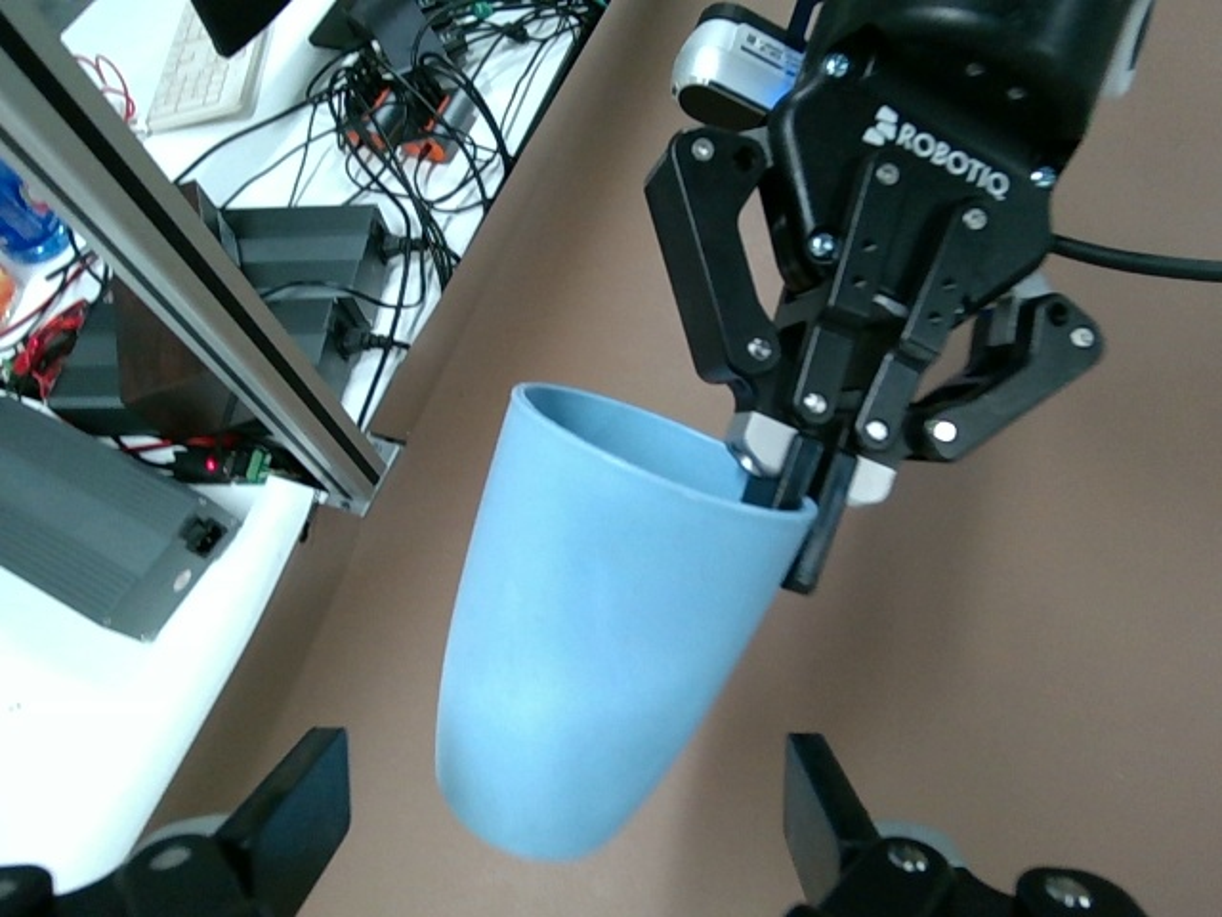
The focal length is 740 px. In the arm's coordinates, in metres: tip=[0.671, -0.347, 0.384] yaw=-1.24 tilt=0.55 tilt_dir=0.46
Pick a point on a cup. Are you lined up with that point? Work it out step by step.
Cup: at (583, 652)
Where the gripper would land: (591, 760)
Error right in the picture ≈ 0.001 m
Error up in the picture ≈ 0.024 m
Picture right, in the arm's axes = (cos(yaw), sin(yaw)) = (cos(-1.24), sin(-1.24)) = (0.325, -0.946)
Picture up, in the arm's axes = (-sin(yaw), cos(yaw)) = (0.946, 0.325)
Move = error right * picture right + error up * picture up = 0.001 * (0.325, -0.946) + 0.024 * (0.946, 0.325) = (0.023, 0.007) m
New position = tip + move = (0.671, -0.347) + (0.023, 0.007) = (0.694, -0.340) m
Length of the move = sqrt(0.023^2 + 0.007^2) = 0.024 m
Lined up (within 0.02 m)? 0.024 >= 0.02, so no
